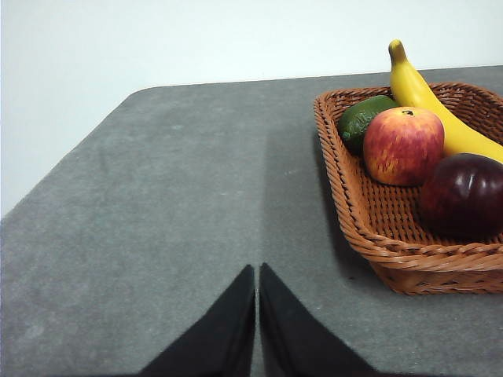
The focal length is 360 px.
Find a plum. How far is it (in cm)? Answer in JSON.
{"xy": [464, 194], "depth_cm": 24.3}
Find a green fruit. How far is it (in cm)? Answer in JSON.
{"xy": [363, 119], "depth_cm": 36.8}
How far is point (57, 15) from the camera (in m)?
0.659
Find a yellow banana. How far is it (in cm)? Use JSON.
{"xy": [428, 103], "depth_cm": 36.7}
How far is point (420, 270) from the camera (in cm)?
20.0
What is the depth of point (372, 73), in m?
0.693
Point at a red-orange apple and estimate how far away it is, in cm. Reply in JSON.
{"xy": [402, 144], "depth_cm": 30.8}
